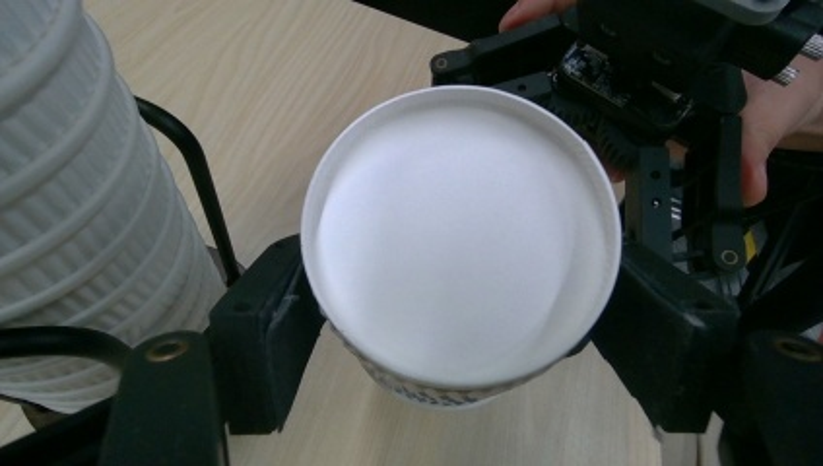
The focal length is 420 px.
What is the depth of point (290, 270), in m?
0.082
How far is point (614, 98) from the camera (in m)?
0.151
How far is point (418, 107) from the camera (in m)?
0.081
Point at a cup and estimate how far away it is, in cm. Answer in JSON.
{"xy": [460, 226], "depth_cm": 7.8}
